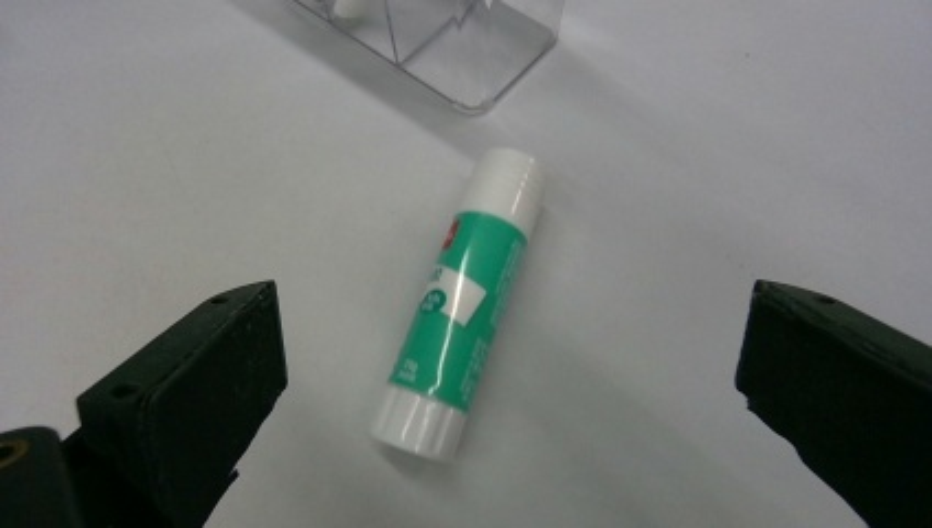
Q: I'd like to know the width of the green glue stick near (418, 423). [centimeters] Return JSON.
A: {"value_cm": 2.3}
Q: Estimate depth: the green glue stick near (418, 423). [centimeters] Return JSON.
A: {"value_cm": 12.4}
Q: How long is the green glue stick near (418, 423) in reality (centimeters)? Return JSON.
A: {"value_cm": 9.6}
